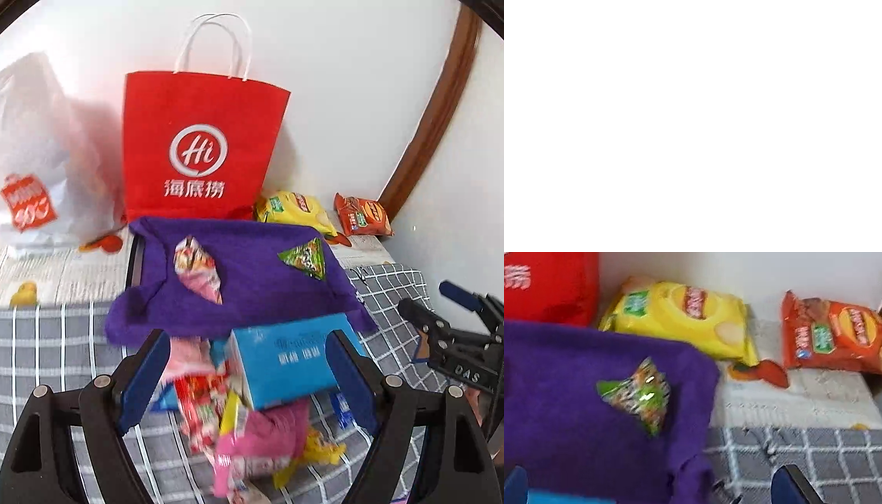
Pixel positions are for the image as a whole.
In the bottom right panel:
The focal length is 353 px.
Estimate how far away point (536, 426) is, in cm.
32.2
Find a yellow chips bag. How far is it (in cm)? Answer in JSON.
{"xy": [683, 319], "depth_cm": 41.7}
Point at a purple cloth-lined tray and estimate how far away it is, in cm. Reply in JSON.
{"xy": [552, 419], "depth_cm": 33.0}
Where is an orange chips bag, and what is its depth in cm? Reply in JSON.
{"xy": [837, 339], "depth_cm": 43.2}
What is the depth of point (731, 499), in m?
0.28
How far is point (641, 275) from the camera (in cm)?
47.8
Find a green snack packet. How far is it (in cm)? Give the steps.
Location: (640, 393)
Edge pixels: (626, 411), (657, 369)
Size in pixels = sqrt((657 - 626)^2 + (411 - 369)^2) = 52 px
Actual size ≈ 4.9 cm
Distance = focal length * actual size / size in pixels = 353 * 4.9 / 52 = 33.3 cm
